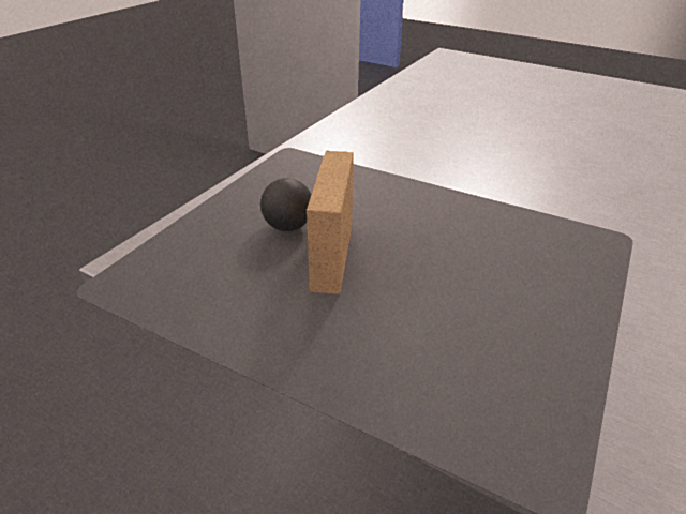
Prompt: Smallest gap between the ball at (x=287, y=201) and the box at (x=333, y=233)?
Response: Approx. 1.4 centimetres

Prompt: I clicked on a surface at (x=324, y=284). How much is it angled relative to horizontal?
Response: Approx. 90°

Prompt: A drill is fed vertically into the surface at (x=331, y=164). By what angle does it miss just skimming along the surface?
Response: Approx. 90°

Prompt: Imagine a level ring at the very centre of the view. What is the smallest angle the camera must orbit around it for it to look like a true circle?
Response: Approx. 53°

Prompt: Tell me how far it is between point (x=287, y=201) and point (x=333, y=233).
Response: Approx. 12.1 centimetres

